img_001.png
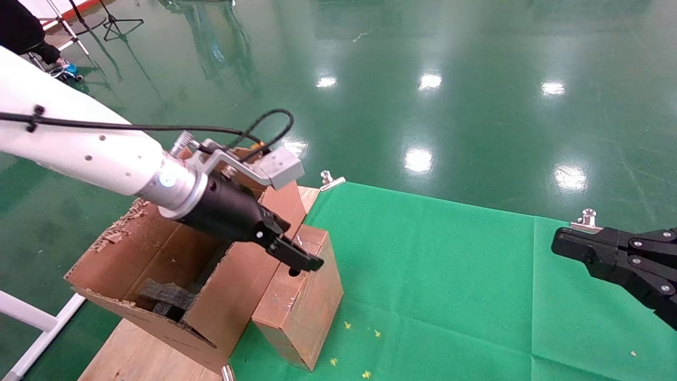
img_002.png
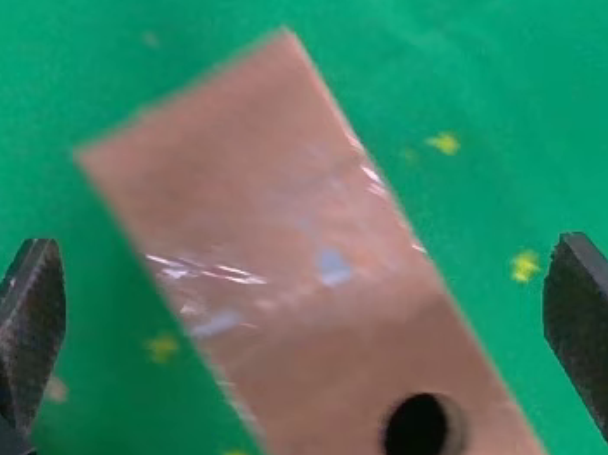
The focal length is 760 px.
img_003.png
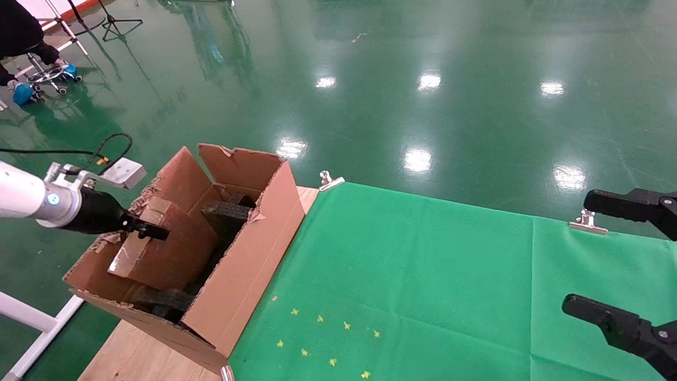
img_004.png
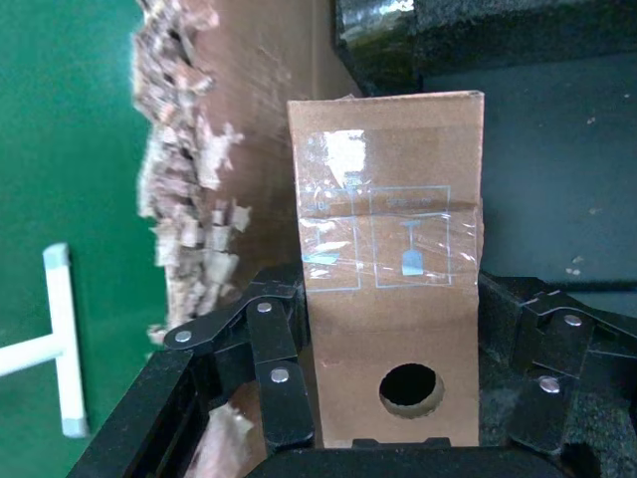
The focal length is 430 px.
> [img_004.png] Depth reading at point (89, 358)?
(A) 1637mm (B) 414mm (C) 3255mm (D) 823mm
(B) 414mm
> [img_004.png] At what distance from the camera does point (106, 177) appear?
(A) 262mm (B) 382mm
(B) 382mm
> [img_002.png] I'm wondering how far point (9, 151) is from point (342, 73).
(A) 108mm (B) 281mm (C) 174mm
(C) 174mm
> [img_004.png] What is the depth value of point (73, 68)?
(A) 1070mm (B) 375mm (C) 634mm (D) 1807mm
(B) 375mm
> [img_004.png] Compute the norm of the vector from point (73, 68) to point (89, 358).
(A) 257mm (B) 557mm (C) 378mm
(A) 257mm
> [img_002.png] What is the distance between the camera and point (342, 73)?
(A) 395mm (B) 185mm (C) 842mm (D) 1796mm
(A) 395mm
